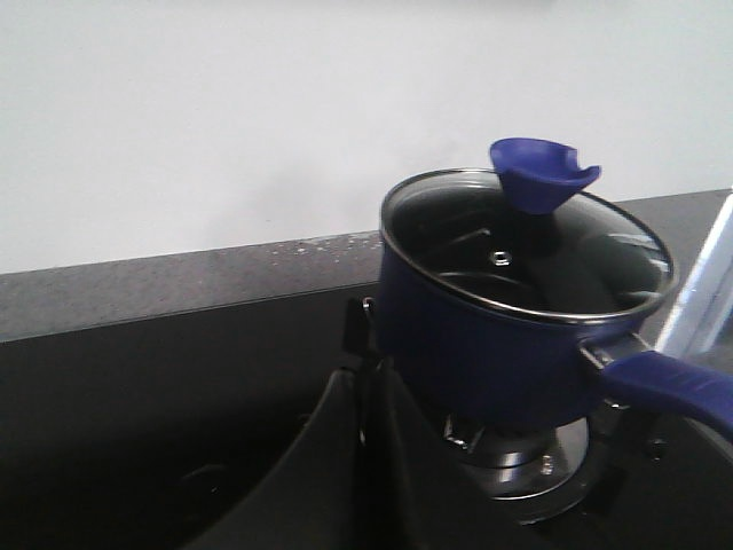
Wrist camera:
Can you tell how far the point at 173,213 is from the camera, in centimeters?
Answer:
Maybe 52.6 cm.
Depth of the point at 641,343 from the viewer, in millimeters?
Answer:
Its depth is about 274 mm.
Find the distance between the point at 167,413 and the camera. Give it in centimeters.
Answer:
About 38.3 cm from the camera.
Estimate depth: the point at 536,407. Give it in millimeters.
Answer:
The depth is 303 mm.
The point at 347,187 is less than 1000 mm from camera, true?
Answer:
Yes
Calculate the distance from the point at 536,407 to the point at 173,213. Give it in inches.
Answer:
~14.6 in
